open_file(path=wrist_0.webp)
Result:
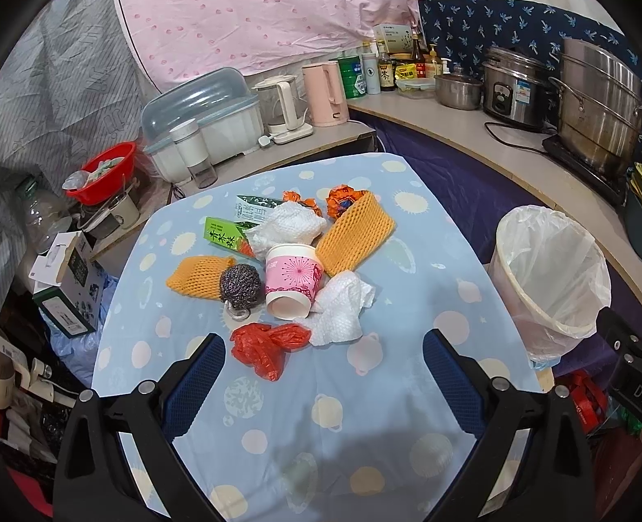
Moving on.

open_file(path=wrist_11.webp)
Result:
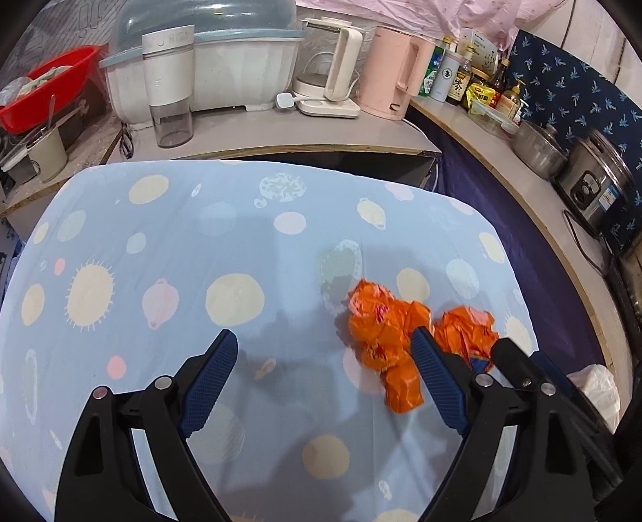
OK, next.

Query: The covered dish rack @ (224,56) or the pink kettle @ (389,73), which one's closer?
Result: covered dish rack
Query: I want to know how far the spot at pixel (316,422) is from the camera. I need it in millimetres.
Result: 145
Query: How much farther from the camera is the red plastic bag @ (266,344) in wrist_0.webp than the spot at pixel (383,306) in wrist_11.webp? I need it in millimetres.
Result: 102
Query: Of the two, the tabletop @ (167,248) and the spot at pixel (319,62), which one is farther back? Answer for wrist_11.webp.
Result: spot at pixel (319,62)
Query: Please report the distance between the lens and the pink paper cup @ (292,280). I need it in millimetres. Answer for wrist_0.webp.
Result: 296
